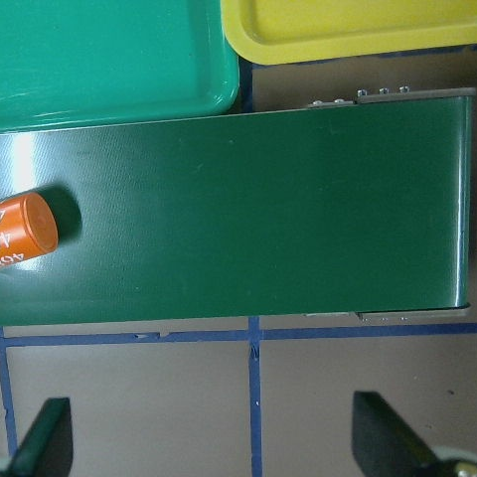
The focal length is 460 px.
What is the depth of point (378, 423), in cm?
12.6
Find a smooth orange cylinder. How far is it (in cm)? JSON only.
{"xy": [12, 231], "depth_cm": 32.1}
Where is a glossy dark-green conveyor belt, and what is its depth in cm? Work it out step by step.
Position in the image: (324, 209)
Edge pixels: (159, 122), (167, 318)
Size in pixels = √((167 - 159)² + (318 - 122)²) = 196 px
Real size ≈ 14.6 cm
Depth = focal length × real size / size in pixels = 460 × 14.6 / 196 = 34.3 cm
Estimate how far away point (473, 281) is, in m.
0.399
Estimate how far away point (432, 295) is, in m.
0.333
